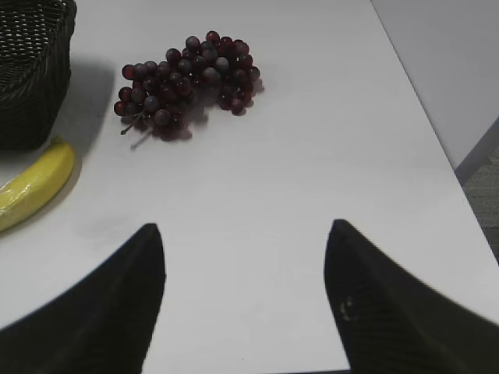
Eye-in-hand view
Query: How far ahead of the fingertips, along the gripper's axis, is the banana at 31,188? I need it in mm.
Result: About 224 mm along the axis.
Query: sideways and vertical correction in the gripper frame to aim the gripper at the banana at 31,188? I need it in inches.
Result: Shift 7.7 in left and 3.4 in down.
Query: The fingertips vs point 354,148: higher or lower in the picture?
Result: In the picture, the fingertips appear lower than point 354,148.
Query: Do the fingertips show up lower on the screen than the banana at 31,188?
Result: Yes.
